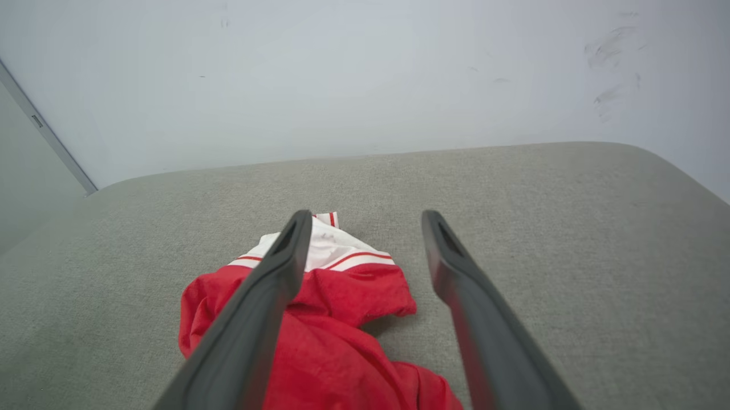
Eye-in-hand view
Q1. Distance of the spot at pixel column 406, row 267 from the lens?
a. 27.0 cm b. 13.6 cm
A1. a

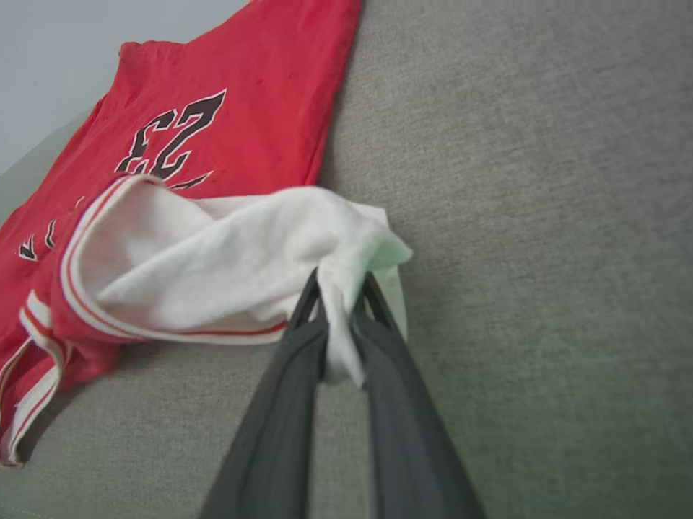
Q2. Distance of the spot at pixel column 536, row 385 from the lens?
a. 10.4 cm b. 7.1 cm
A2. a

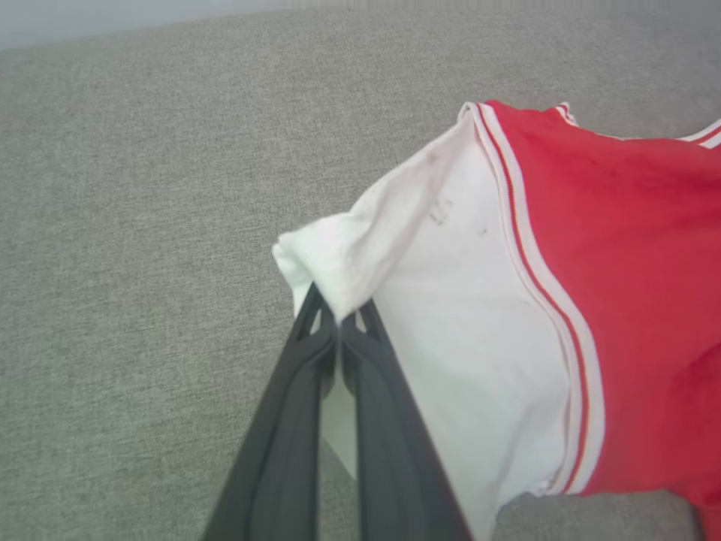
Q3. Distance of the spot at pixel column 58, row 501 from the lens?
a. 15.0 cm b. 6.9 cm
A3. a

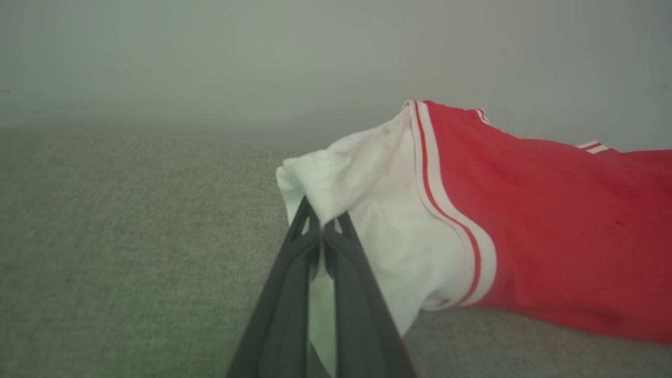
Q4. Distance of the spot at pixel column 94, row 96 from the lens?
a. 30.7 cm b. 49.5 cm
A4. a

